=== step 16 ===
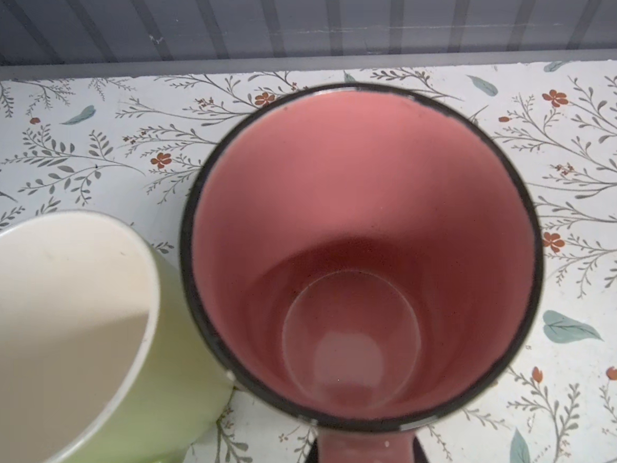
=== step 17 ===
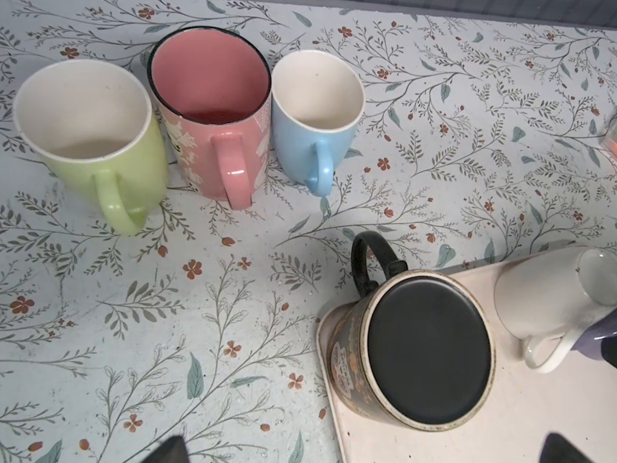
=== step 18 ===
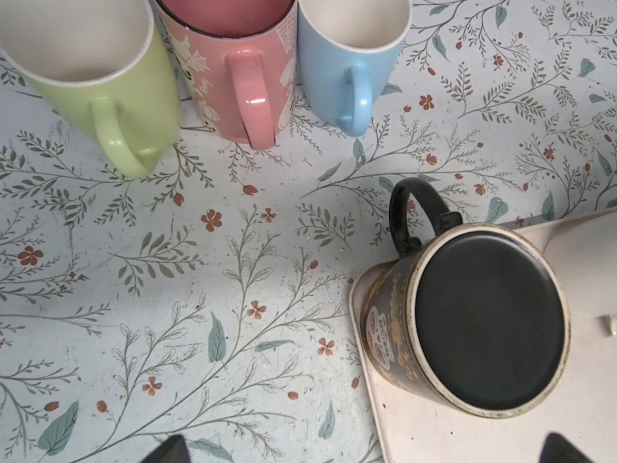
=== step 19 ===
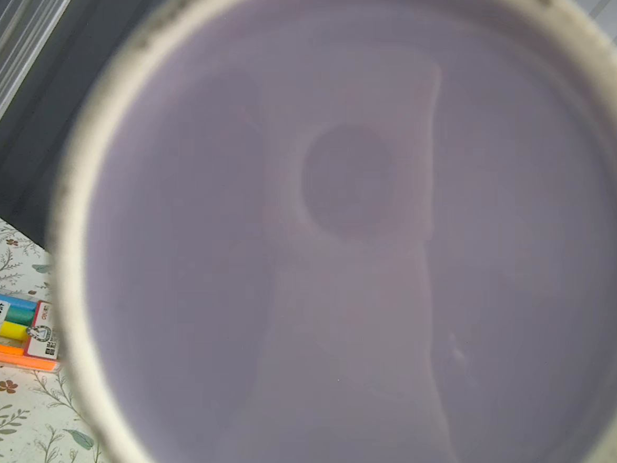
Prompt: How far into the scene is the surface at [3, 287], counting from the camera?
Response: Approximately 0.527 m.

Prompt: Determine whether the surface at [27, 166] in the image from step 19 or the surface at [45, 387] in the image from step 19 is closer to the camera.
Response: The surface at [45, 387] in the image from step 19.

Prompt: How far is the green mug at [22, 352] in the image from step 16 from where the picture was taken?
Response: I'd estimate 0.160 m.

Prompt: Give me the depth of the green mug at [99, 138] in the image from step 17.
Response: That's 0.352 m.

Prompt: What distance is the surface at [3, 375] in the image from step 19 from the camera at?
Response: About 0.438 m from the camera.

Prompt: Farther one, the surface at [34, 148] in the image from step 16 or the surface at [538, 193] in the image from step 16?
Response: My answer is the surface at [34, 148] in the image from step 16.

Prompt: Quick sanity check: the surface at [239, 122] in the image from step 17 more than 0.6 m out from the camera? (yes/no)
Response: no

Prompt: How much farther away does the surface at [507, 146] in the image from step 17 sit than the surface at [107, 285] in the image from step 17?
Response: Estimated 0.122 m.

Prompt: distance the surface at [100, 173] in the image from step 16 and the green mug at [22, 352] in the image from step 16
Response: That's roughly 0.168 m.

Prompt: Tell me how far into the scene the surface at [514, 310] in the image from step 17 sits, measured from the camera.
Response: It's about 0.340 m away.

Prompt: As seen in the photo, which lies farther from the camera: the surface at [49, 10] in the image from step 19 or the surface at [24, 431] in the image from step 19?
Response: It would be the surface at [49, 10] in the image from step 19.

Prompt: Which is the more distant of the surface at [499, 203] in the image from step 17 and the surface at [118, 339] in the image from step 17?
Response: My answer is the surface at [499, 203] in the image from step 17.

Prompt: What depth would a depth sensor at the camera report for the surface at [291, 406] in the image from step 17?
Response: The surface at [291, 406] in the image from step 17 sits about 0.311 m away.

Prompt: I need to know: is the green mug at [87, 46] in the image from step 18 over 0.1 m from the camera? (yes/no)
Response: yes

